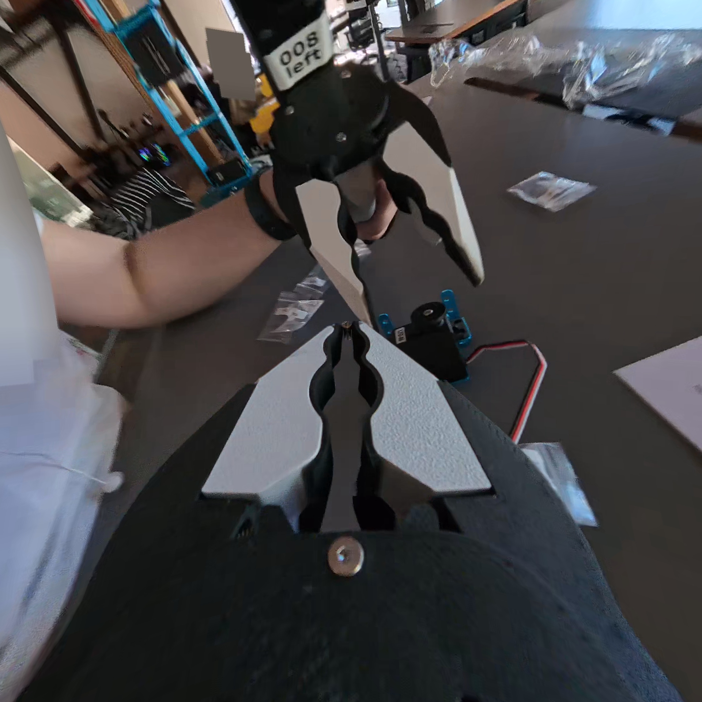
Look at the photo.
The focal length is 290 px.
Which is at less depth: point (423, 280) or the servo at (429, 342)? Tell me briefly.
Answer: the servo at (429, 342)
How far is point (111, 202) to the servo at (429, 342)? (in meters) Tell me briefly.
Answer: About 2.051 metres, straight-line.
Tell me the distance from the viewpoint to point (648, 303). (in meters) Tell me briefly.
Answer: About 0.184 metres.
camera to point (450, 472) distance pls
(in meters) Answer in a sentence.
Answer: It's roughly 0.068 metres from the lens.
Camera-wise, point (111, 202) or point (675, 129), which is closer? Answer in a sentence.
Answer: Pretty sure it's point (675, 129).
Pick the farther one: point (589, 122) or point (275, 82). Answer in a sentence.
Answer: I think point (589, 122).
